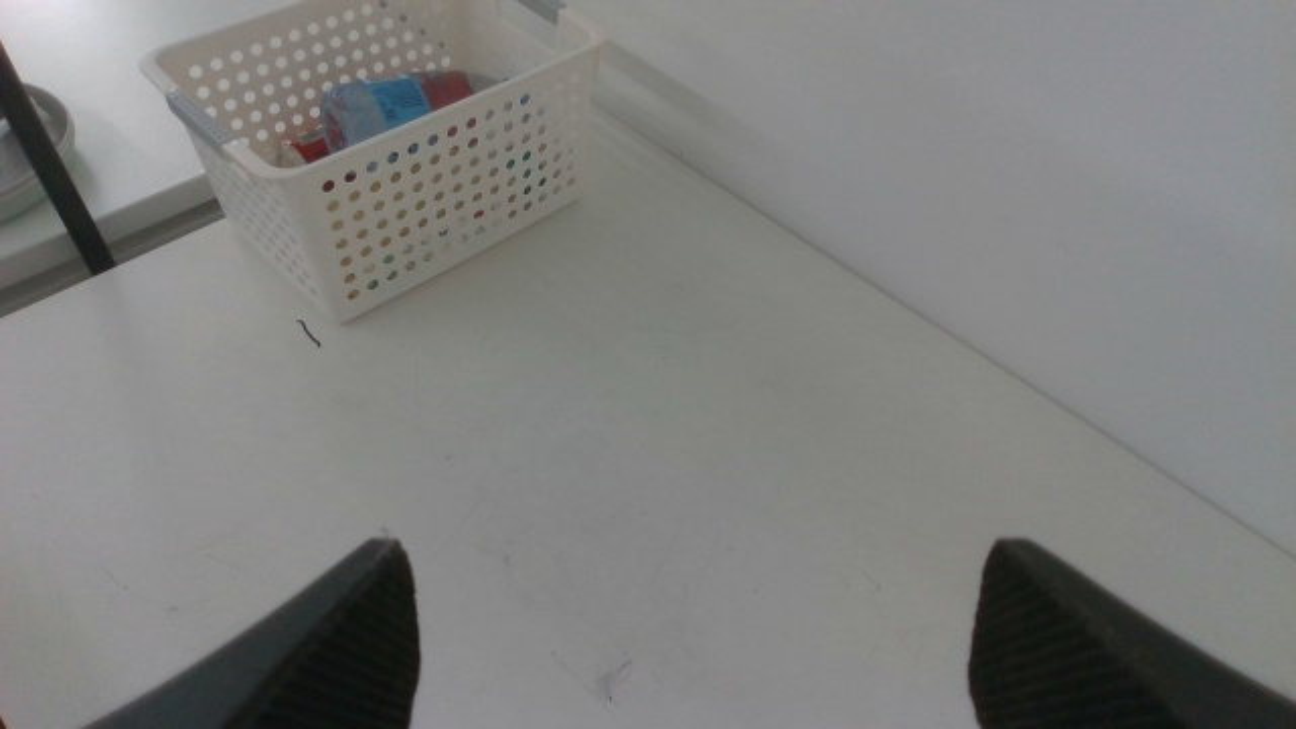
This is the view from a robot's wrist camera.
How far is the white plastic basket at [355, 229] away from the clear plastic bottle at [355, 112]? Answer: 9.8 cm
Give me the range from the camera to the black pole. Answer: 65.5 cm
